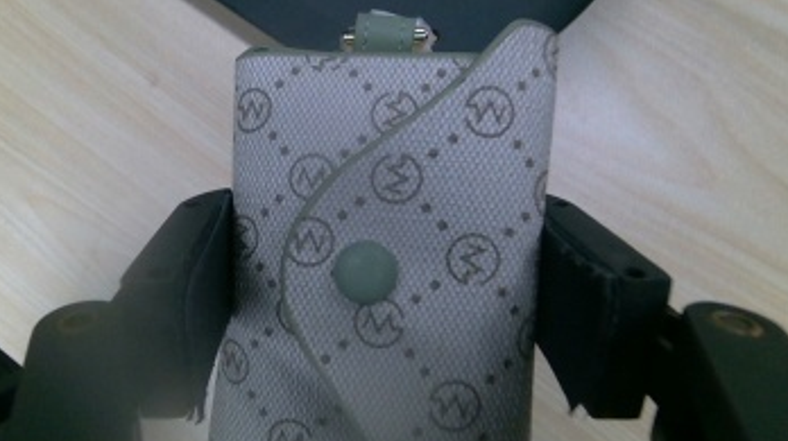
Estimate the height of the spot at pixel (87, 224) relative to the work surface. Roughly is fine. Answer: 0 cm.
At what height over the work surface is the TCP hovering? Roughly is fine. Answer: 9 cm.
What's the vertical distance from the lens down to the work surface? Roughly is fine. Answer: 20 cm.
